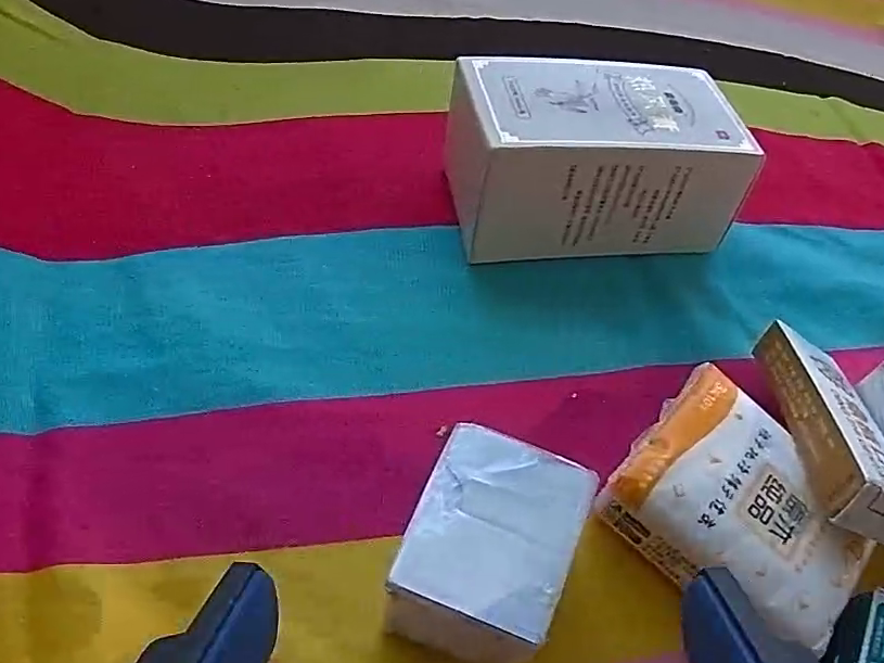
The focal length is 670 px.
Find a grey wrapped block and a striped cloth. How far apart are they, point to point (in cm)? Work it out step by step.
Grey wrapped block: pixel (488, 557), depth: about 12.8 cm
Striped cloth: pixel (77, 253), depth: about 19.6 cm
Gap in the image plane: about 16.0 cm
Depth gap = 19.6 - 12.8 = 6.8 cm
Total distance = sqrt(gap in the image plane^2 + depth gap^2) = sqrt(16.0^2 + 6.8^2) = 17.4 cm
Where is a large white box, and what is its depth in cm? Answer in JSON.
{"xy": [596, 165], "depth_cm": 18.9}
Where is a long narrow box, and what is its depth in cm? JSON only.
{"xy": [835, 436], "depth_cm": 15.6}
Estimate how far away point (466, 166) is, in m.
0.20
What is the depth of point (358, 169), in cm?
23.7
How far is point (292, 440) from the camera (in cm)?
18.0
